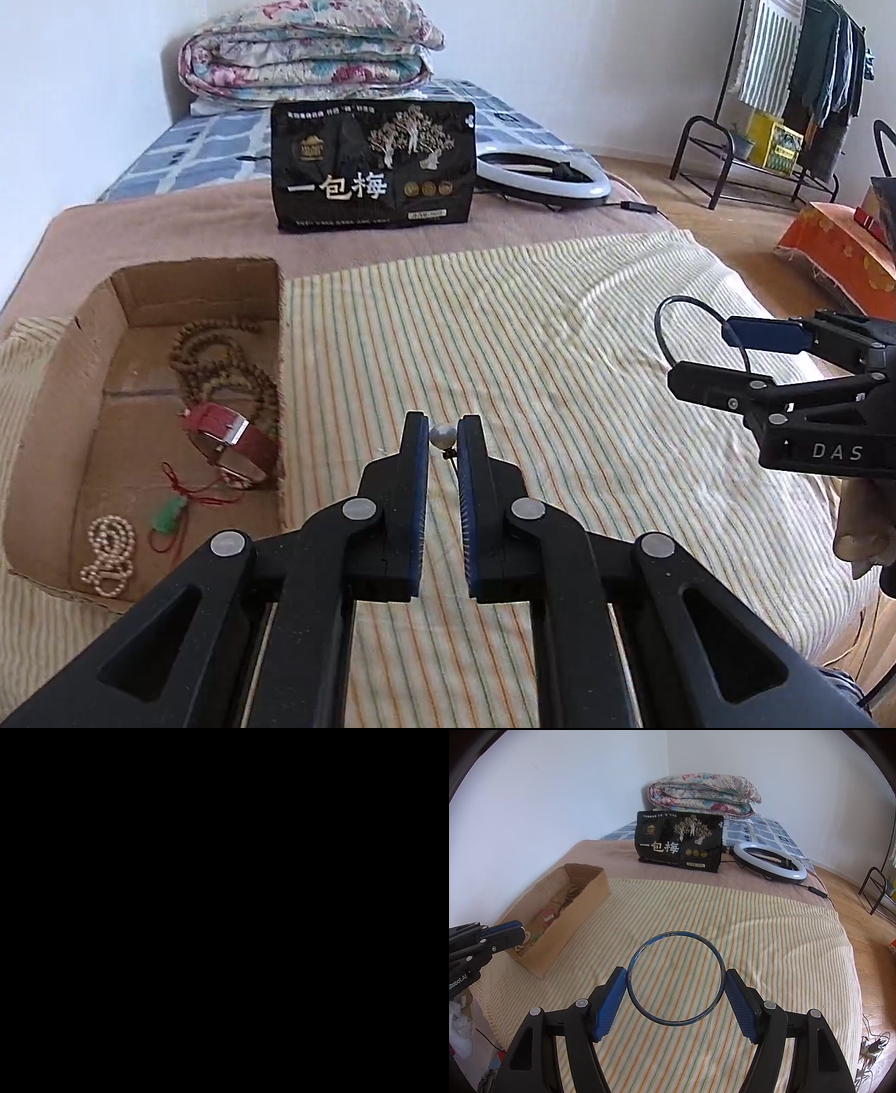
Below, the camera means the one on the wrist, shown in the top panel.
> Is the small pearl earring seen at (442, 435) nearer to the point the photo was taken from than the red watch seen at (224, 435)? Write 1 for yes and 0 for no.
1
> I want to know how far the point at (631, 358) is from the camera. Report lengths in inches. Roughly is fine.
The camera is separated from the point at (631, 358) by 14 inches.
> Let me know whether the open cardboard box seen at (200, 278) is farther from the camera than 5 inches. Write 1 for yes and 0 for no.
1
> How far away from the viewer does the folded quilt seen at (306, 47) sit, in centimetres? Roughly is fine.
The distance between the lens and the folded quilt seen at (306, 47) is 84 centimetres.
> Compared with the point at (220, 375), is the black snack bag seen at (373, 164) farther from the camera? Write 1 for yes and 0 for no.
1
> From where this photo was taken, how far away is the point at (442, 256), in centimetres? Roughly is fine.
The point at (442, 256) has a depth from the camera of 43 centimetres.
